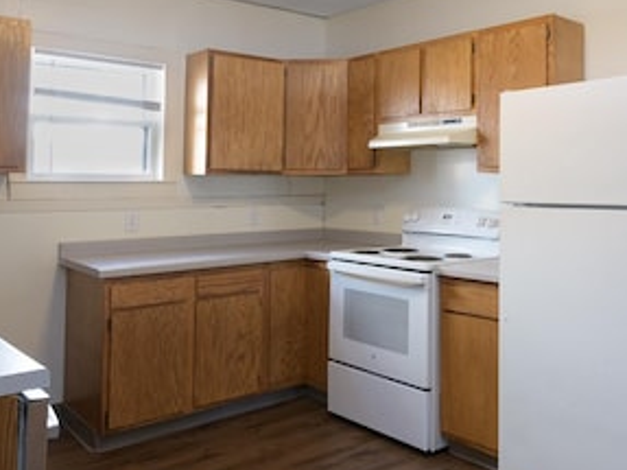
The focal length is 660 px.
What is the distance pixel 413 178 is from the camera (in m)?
4.06

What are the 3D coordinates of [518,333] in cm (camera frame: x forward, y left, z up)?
(265, -83, -39)

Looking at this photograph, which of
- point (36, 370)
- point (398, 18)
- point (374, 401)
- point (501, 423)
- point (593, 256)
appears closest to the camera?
point (36, 370)

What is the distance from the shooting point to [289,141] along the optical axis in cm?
416

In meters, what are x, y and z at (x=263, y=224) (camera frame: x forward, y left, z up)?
(4.46, 0.32, 0.09)

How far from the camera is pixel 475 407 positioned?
120 inches

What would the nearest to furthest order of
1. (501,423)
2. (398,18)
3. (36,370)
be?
(36,370) → (501,423) → (398,18)

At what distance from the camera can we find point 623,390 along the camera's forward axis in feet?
7.54

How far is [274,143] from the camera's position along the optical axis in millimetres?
4099

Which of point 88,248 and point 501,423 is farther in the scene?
point 88,248

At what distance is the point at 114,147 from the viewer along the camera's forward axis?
155 inches

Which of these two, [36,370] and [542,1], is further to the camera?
[542,1]

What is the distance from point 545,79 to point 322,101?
5.10ft

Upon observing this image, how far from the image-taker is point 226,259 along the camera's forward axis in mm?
3677

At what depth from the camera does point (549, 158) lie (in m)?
2.47

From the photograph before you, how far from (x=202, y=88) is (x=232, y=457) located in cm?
203

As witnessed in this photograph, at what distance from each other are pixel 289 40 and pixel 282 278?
174cm

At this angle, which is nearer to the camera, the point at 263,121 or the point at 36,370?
the point at 36,370

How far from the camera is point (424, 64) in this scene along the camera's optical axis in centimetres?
362

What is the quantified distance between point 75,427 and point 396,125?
235cm

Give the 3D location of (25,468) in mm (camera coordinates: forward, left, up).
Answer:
(1566, 622, -499)

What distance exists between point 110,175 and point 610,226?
109 inches

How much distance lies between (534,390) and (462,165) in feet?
4.97
